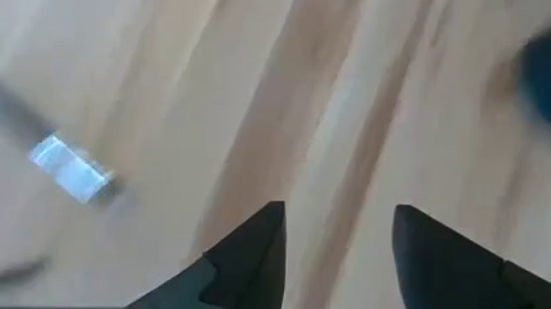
Prompt: Estimate the true distance between the point at column 443, row 17 and the point at column 142, row 272. (Unit: meters)
Response: around 0.248 m

Prompt: depth check: the point at column 142, row 272 vs the point at column 443, row 17, which is farther
Response: the point at column 443, row 17

Prompt: depth from camera for the point at column 498, row 107
(Unit: meters)
Response: around 0.276 m

Prompt: Length of the straight line joining the point at column 87, row 291 and the point at column 517, row 131? (Unit: meters)
Response: around 0.279 m

Prompt: Compute the norm of the vector from the point at column 418, row 50 to the point at column 411, row 3. (Unit: meters)
Response: around 0.034 m

Prompt: Between the point at column 87, row 291 and the point at column 517, row 131, how much farther out is the latter? (Unit: meters)
Response: around 0.040 m

Prompt: Estimate the distance between the camera and the point at column 411, row 3. (Unit: meters)
Response: around 0.281 m

Prompt: Report the depth value at the point at column 418, row 50. (Unit: meters)
Response: around 0.276 m

